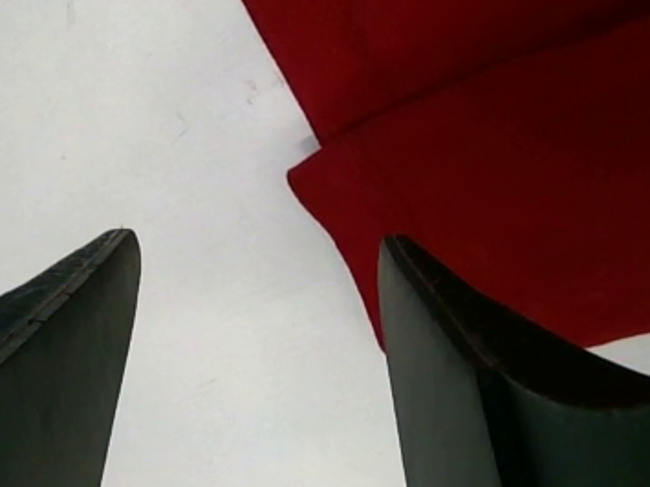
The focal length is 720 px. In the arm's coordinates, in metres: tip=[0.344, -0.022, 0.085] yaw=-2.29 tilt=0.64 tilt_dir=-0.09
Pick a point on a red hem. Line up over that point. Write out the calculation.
Red hem: at (440, 209)
Going straight down, the gripper lands at: (355, 150)
Error right in the picture ≈ 0.025 m
Error up in the picture ≈ -0.014 m
Picture right, in the arm's axes = (cos(yaw), sin(yaw)) = (cos(-2.29), sin(-2.29)) = (-0.659, -0.752)
Picture up, in the arm's axes = (-sin(yaw), cos(yaw)) = (0.752, -0.659)
Move = error right * picture right + error up * picture up = 0.025 * (-0.659, -0.752) + (-0.014) * (0.752, -0.659) = (-0.027, -0.010) m
Target = tip + move = (0.344, -0.022) + (-0.027, -0.010) = (0.317, -0.032) m
Length of the move = sqrt((-0.027)^2 + (-0.010)^2) = 0.029 m
Lined up before the move (within 0.02 m)? 0.029 >= 0.02, so no
